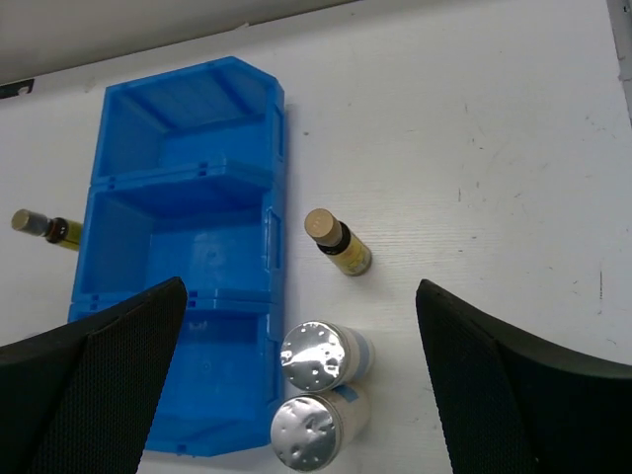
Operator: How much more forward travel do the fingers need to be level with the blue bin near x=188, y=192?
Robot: about 27.5 centimetres
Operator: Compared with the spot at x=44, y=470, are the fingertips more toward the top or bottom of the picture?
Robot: top
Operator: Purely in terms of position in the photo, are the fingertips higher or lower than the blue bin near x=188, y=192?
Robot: lower
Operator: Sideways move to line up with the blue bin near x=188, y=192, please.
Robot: 15.8 centimetres left
